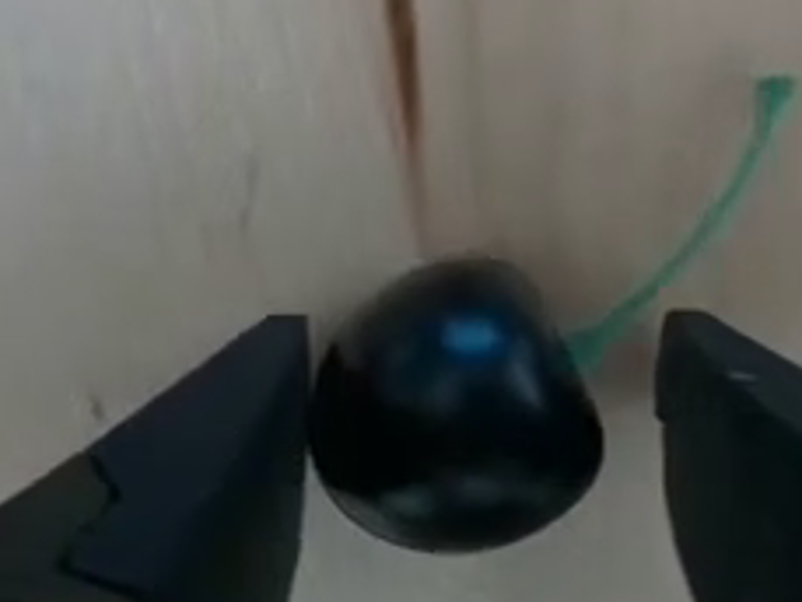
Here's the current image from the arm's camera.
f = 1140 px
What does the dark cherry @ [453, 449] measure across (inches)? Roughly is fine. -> 1 inch
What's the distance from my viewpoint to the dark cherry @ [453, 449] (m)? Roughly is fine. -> 0.10 metres
